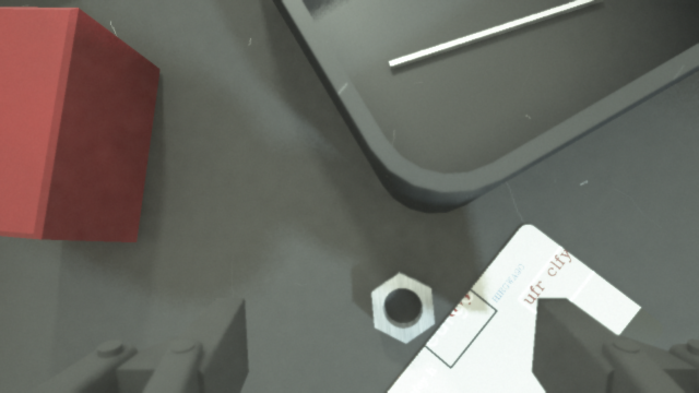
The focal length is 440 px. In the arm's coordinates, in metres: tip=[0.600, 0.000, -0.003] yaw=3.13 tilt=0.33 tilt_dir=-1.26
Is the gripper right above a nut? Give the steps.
Nut: at (403, 328)
Where the gripper would land: (391, 324)
Error right in the picture ≈ 0.004 m
Error up in the picture ≈ -0.001 m
Picture right, in the arm's axes = (cos(yaw), sin(yaw)) = (cos(3.13), sin(3.13)) = (-1.000, 0.012)
Picture up, in the arm's axes = (-sin(yaw), cos(yaw)) = (-0.012, -1.000)
Move = error right × picture right + error up × picture up = 0.004 × (-1.000, 0.012) + (-0.001) × (-0.012, -1.000) = (-0.004, 0.001) m
Goal = tip + move = (0.600, 0.000) + (-0.004, 0.001) = (0.596, 0.001) m
Distance to move = √((-0.004)² + 0.001²) = 0.004 m
Lined up (within 0.02 m)? 0.004 < 0.02, so yes
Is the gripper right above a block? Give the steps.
Block: at (71, 127)
Where the gripper would land: (391, 324)
Error right in the picture ≈ -0.092 m
Error up in the picture ≈ 0.061 m
Picture right, in the arm's axes = (cos(yaw), sin(yaw)) = (cos(3.13), sin(3.13)) = (-1.000, 0.012)
Picture up, in the arm's axes = (-sin(yaw), cos(yaw)) = (-0.012, -1.000)
Move = error right × picture right + error up × picture up = -0.092 × (-1.000, 0.012) + 0.061 × (-0.012, -1.000) = (0.091, -0.062) m
Goal = tip + move = (0.600, 0.000) + (0.091, -0.062) = (0.691, -0.062) m
Distance to move = √(0.091² + (-0.062)²) = 0.110 m
Lined up (within 0.02 m)? 0.110 ≥ 0.02, so no
